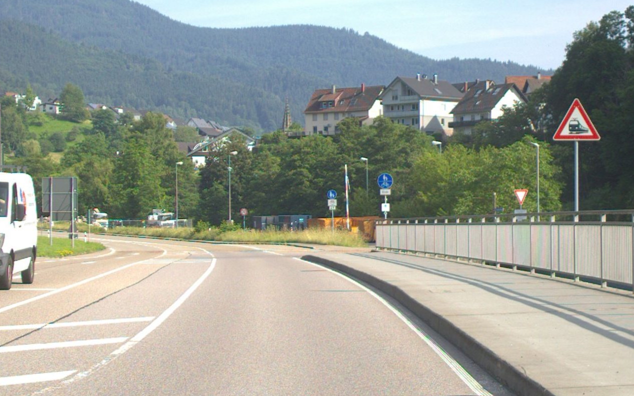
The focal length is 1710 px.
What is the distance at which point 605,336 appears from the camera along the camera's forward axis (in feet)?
56.6

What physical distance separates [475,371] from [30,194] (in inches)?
757

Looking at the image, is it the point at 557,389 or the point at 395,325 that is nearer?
the point at 557,389

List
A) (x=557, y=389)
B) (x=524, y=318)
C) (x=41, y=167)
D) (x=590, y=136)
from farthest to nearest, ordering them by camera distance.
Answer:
(x=41, y=167)
(x=590, y=136)
(x=524, y=318)
(x=557, y=389)

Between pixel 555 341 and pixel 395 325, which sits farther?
pixel 395 325

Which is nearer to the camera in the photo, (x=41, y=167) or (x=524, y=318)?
(x=524, y=318)

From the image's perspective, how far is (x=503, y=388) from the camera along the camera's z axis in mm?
14629

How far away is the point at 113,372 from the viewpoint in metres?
15.7

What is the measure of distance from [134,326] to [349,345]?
399cm

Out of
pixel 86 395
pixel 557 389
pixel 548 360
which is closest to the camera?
pixel 557 389

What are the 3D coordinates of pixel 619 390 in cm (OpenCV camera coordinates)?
(223, 141, 1262)

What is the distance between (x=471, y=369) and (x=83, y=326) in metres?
7.14

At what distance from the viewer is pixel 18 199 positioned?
114 ft

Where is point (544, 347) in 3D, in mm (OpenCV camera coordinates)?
(2168, 1418, 16304)

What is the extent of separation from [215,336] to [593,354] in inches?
236

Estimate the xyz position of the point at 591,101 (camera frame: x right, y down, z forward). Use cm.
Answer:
(490, -170, 3066)

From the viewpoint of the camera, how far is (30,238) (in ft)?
109

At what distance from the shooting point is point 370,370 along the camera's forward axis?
16.1 m

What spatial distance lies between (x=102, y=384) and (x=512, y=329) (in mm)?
5623

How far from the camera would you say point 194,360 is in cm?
1714

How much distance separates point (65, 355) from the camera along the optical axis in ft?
57.3

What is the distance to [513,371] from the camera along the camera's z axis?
49.8ft

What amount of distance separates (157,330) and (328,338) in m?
2.31
